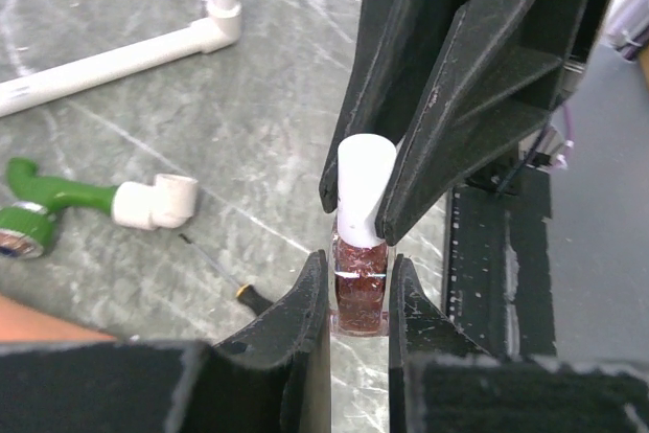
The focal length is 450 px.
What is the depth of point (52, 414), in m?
0.032
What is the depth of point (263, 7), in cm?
55.6
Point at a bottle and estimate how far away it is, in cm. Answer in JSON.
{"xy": [365, 152], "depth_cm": 11.7}
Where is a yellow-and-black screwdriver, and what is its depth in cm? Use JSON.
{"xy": [249, 296], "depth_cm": 38.0}
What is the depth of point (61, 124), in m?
0.412
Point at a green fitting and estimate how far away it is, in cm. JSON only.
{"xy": [18, 235], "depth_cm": 32.7}
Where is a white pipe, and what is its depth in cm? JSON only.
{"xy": [2, 99], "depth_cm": 38.6}
